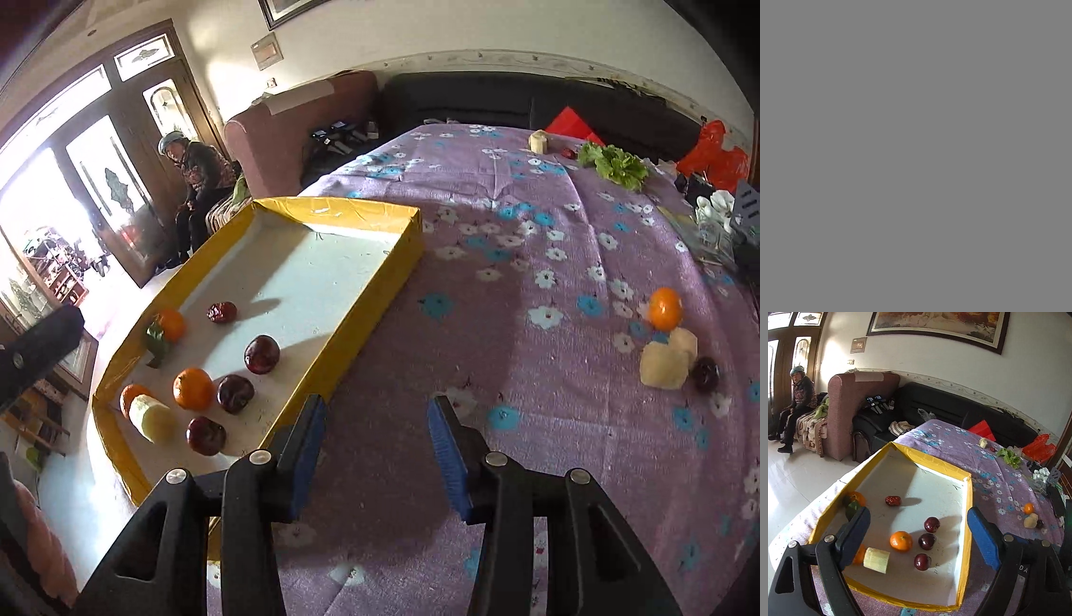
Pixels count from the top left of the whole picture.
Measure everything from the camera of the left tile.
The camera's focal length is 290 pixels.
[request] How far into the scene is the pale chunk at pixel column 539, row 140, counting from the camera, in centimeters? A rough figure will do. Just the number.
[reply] 36
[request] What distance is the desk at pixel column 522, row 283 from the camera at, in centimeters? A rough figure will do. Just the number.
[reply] 21
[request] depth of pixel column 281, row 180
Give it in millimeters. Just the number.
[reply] 1196
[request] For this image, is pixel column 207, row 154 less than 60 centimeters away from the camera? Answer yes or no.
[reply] no
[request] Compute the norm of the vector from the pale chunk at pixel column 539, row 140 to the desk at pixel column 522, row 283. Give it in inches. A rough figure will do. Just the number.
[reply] 14
